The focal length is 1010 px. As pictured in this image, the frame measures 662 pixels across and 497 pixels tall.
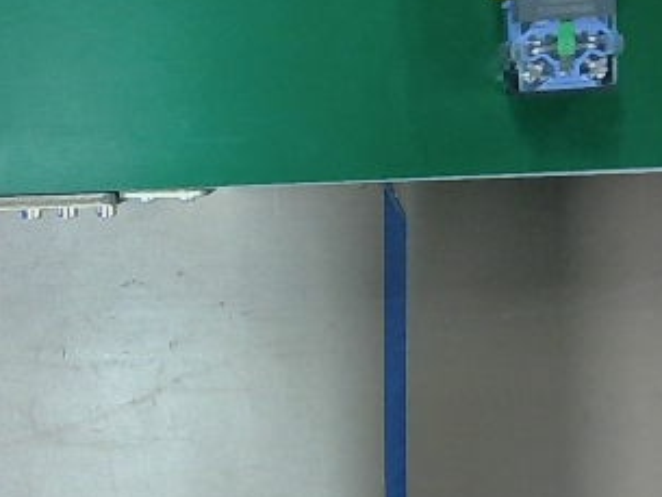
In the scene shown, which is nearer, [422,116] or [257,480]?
[422,116]

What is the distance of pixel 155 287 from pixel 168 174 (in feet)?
0.300

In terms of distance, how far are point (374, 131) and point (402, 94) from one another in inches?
0.66

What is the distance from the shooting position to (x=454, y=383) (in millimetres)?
455

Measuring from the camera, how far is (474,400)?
457 mm

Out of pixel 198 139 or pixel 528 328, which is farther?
pixel 528 328

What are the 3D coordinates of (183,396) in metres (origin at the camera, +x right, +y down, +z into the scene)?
(-0.067, 0.067, 0.455)

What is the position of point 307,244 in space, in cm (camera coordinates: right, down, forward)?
(-1.1, -0.2, 44.6)

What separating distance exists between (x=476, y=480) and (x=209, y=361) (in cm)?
13.4

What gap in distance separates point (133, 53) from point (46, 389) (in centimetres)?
17.2

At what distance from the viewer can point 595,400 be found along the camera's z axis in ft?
1.499

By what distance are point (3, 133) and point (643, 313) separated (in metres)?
0.282

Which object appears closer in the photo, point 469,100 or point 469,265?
point 469,100

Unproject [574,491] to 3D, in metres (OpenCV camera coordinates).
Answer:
(0.112, 0.112, 0.463)

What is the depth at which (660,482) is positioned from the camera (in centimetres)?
46.2

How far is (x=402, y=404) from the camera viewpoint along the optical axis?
457mm

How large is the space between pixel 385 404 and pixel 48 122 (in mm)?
195

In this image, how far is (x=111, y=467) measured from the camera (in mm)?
460

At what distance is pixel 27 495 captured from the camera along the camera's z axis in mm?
462

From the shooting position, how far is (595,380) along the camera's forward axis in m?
0.456

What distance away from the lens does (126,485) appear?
461 mm
